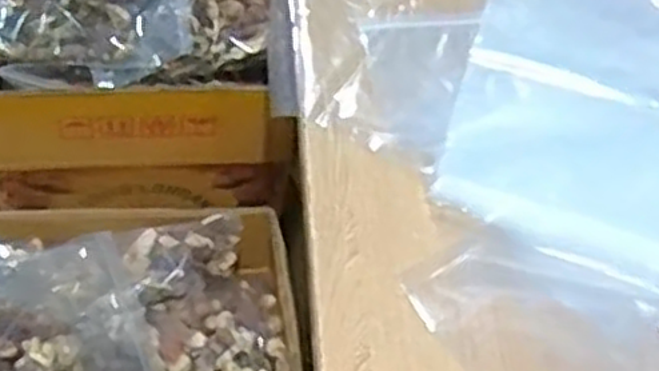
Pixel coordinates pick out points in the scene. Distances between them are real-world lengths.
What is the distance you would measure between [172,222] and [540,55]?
41.0 centimetres

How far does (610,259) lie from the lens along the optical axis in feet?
2.58

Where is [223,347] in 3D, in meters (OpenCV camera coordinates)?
(-0.106, 0.159, 0.891)

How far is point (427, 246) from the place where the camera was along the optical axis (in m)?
0.77

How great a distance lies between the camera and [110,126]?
1169 mm

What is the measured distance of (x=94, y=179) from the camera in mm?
1247

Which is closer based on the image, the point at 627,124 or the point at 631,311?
the point at 631,311

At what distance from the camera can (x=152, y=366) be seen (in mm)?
859

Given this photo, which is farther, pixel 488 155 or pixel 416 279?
pixel 488 155

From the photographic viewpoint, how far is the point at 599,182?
0.83 meters

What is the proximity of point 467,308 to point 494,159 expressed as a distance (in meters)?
0.15

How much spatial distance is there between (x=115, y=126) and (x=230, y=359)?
1.370 ft

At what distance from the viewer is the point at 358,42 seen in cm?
90.3

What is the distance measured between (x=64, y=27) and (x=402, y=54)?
1.654 ft

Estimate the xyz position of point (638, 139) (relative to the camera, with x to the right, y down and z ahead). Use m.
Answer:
(0.268, -0.045, 0.868)

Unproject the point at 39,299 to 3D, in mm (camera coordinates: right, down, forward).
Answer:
(-297, 119, 891)

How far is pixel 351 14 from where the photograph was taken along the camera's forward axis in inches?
36.29

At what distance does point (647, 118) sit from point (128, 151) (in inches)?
25.54

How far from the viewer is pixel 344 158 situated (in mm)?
813

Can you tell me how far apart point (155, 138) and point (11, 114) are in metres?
0.20
